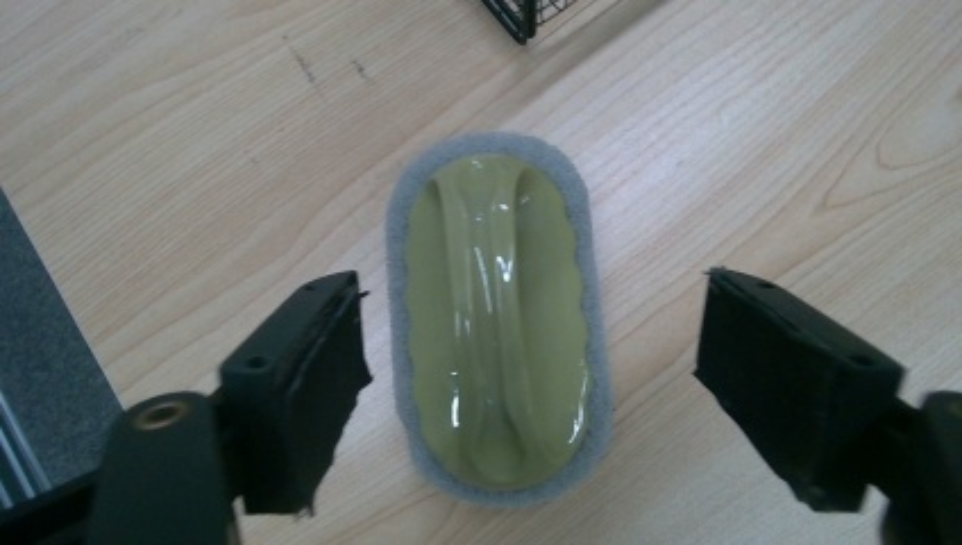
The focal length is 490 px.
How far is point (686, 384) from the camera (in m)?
0.191
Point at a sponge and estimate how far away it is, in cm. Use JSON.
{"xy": [502, 384], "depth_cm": 15.9}
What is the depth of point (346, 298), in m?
0.092
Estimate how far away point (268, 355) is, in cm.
7.0
